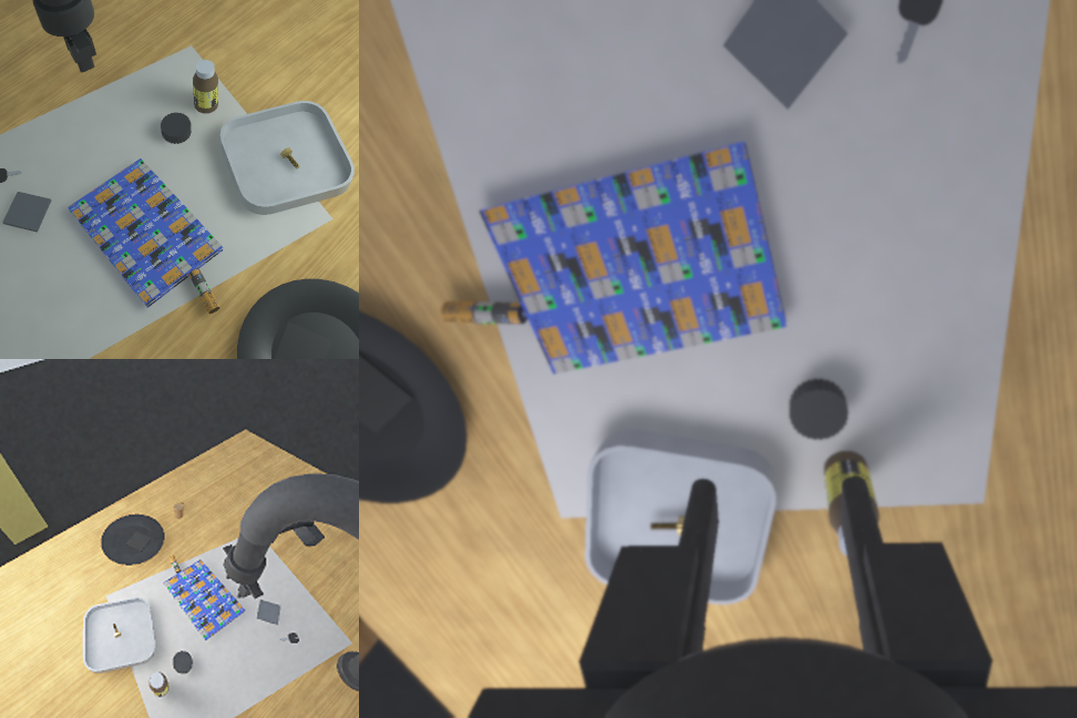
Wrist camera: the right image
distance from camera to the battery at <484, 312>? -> 0.428 m
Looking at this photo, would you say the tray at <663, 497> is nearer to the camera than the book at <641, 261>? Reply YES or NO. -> NO
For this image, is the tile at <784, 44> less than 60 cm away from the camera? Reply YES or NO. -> YES
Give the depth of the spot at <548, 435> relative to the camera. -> 0.496 m
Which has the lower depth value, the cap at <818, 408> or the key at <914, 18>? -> the key
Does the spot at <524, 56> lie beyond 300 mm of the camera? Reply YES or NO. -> YES
